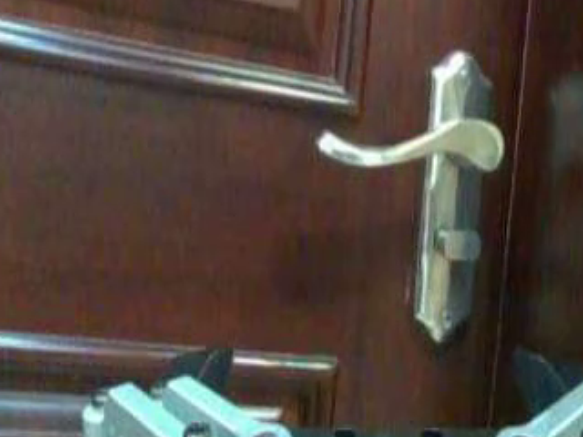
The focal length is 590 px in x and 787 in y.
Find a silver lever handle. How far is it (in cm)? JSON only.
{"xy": [472, 141], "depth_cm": 36.8}
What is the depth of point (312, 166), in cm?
39.5
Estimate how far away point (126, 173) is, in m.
0.37
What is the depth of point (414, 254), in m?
0.41
